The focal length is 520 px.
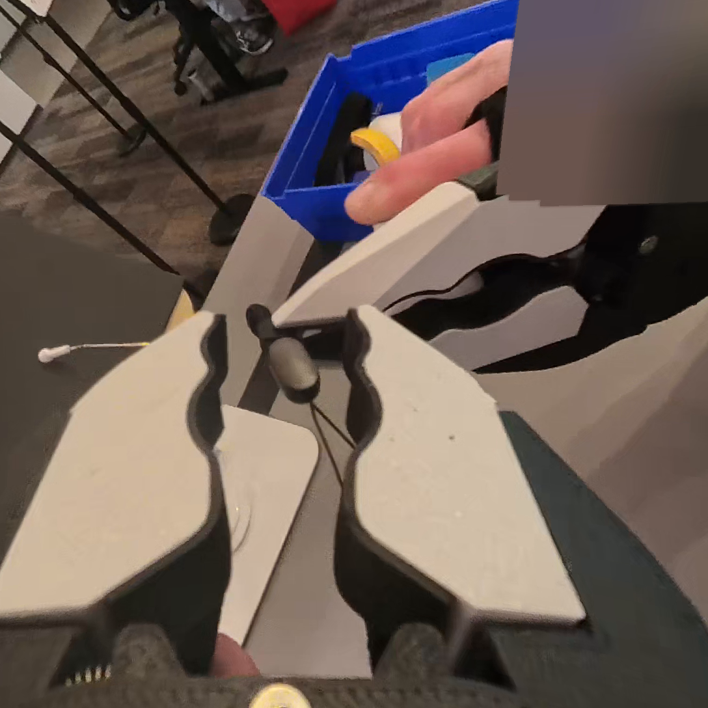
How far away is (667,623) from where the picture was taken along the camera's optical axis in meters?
0.066

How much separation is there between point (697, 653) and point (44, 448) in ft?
0.297

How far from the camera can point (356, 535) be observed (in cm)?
7.1

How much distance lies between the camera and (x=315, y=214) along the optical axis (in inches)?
22.32

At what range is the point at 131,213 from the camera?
8.283 feet

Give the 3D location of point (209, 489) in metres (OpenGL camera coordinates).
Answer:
(-0.022, -0.020, -0.075)

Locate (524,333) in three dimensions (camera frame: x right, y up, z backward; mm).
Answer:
(53, 7, -180)

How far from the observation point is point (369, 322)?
119mm

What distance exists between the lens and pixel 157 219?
2374mm

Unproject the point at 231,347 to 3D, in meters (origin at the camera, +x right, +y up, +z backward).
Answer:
(-0.154, 0.008, -0.621)

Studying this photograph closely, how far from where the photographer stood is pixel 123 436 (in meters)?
0.082

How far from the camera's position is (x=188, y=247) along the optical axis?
2.142 m

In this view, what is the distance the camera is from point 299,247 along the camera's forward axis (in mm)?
651
